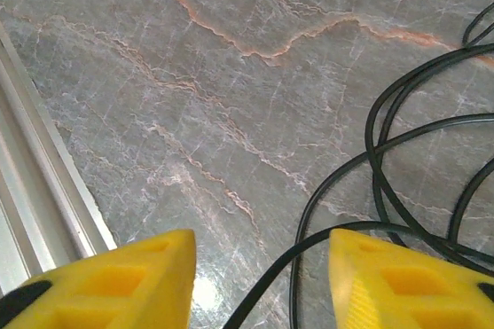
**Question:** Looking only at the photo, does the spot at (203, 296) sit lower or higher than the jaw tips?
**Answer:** The spot at (203, 296) is lower in the photo.

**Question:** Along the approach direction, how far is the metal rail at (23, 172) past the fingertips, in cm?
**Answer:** The metal rail at (23, 172): 10.8cm.

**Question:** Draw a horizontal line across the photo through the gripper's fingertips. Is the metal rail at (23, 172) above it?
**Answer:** Yes.

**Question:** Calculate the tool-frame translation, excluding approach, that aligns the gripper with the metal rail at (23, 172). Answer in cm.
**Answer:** It's 14.9cm left and 5.3cm down in the gripper's frame.

